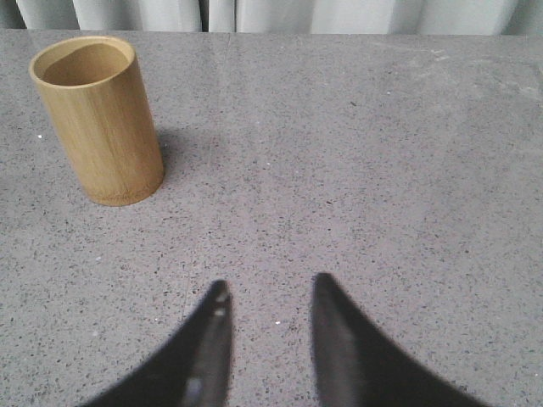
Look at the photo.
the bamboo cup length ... 14.5 cm
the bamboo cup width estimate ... 7.5 cm
